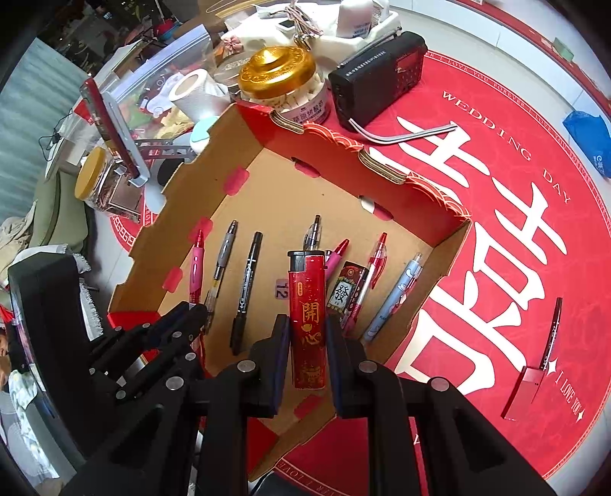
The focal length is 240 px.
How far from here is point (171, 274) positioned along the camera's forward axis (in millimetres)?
275

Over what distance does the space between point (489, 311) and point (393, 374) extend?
8.01 inches

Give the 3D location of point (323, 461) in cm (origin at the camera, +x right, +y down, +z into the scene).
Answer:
(1.8, 24.1, 20.7)

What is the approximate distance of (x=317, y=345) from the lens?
0.389 feet

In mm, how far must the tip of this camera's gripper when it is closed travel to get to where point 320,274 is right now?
31

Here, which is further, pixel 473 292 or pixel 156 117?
pixel 156 117

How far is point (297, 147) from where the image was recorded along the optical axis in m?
0.219

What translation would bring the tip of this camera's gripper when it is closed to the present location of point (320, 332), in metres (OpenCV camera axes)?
(0.006, 0.001, -0.010)

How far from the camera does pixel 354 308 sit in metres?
0.214

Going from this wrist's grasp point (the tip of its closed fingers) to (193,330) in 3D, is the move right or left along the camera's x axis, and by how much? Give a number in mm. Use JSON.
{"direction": "left", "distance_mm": 87}

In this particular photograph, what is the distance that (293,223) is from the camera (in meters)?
0.253

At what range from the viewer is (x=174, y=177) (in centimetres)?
20.1

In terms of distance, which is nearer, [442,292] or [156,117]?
[442,292]

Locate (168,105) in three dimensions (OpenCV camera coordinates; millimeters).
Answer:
(-232, -258, 277)

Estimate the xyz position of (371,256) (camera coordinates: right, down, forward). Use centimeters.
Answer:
(6.3, -0.4, 22.8)

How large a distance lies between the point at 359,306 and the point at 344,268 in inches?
1.56

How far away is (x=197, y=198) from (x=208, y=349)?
0.597 feet

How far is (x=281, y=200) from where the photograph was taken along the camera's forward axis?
26.1 cm

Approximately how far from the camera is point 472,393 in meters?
0.181

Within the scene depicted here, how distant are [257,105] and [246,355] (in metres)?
0.263

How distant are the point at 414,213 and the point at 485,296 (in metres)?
0.126

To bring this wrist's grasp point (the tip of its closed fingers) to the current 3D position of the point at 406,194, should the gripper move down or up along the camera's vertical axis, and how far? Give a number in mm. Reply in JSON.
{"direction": "up", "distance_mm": 87}

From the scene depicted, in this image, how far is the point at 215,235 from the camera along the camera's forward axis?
27.7 centimetres

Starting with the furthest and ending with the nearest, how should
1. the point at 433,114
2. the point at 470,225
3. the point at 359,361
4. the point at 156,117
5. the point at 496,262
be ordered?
the point at 156,117
the point at 433,114
the point at 496,262
the point at 470,225
the point at 359,361

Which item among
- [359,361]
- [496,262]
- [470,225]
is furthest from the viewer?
[496,262]

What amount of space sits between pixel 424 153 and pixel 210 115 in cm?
28.3

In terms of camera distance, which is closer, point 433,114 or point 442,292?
point 442,292
